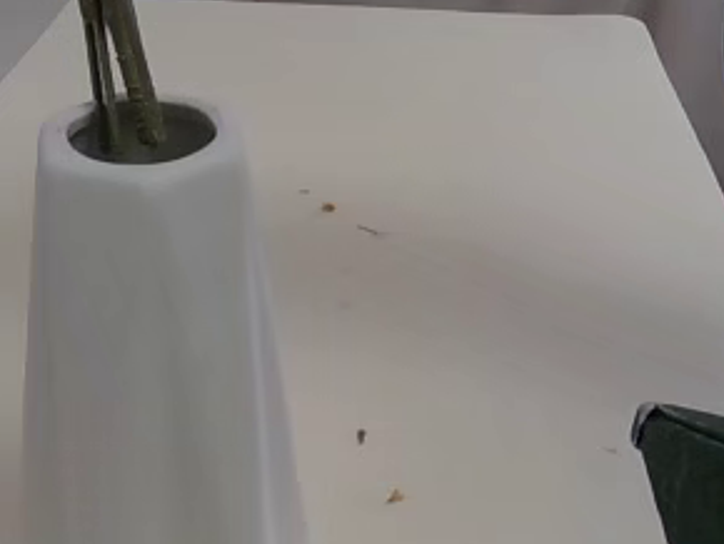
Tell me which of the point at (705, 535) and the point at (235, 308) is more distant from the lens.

The point at (235, 308).

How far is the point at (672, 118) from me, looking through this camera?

57.2 centimetres.

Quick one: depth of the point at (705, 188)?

50.0 centimetres.

